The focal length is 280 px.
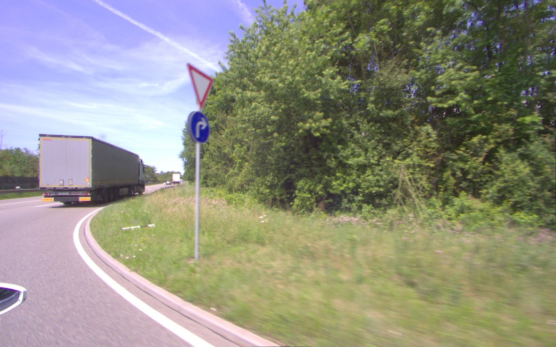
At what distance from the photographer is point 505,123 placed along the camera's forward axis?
29.4 feet

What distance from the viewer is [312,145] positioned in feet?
44.8

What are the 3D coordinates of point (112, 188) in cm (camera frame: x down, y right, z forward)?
(70, -1200, 2060)

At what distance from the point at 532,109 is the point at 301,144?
7761 millimetres

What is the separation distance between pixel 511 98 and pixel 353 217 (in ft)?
19.7

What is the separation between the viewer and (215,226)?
25.7 feet

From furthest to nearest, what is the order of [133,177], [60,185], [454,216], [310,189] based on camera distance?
[133,177] > [60,185] > [310,189] > [454,216]

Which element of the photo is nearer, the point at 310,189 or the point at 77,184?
the point at 310,189

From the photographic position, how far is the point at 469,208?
882 centimetres

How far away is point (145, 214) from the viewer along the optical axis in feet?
37.8

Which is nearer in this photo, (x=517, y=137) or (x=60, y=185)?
(x=517, y=137)

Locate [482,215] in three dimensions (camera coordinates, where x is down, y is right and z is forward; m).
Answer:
(1.05, 6.04, 8.40)

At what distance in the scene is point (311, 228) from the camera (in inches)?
294

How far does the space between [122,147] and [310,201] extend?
58.8ft

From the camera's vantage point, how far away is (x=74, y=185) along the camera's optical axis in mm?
15938

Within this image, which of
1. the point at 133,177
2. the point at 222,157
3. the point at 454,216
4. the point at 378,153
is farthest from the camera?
the point at 133,177

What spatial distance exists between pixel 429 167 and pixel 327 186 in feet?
12.5

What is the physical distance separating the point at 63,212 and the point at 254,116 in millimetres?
9970

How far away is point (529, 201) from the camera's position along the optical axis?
26.7ft

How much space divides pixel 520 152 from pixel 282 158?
8.42m

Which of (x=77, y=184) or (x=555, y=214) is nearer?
(x=555, y=214)

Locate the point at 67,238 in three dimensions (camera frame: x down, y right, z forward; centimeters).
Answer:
(155, -564, 760)

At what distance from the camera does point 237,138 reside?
21667 millimetres
